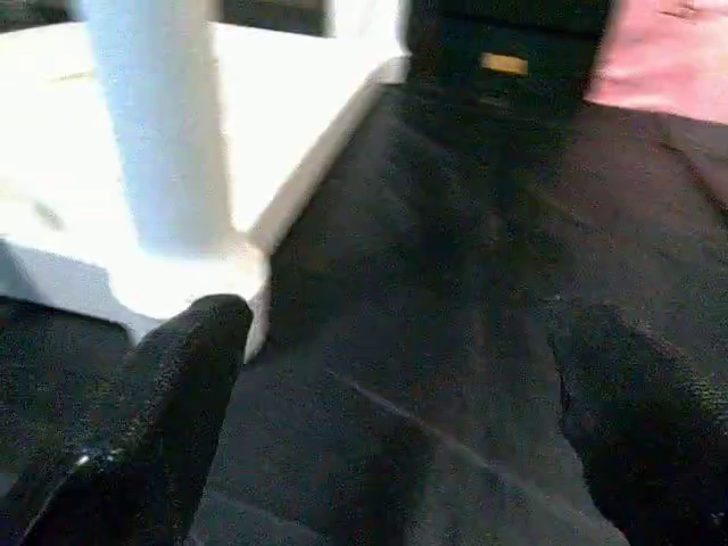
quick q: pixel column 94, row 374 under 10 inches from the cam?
Yes.
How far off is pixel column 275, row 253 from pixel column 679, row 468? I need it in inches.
9.4 inches.
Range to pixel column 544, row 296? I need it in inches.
9.8 inches.
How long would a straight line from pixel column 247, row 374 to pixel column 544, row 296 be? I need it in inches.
6.5 inches.
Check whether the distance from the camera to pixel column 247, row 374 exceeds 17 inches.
No.
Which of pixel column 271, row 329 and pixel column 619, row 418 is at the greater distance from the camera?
Pixel column 271, row 329.
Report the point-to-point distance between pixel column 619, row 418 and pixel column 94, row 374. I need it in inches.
7.9 inches.
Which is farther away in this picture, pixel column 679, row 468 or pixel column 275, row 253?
Pixel column 275, row 253.
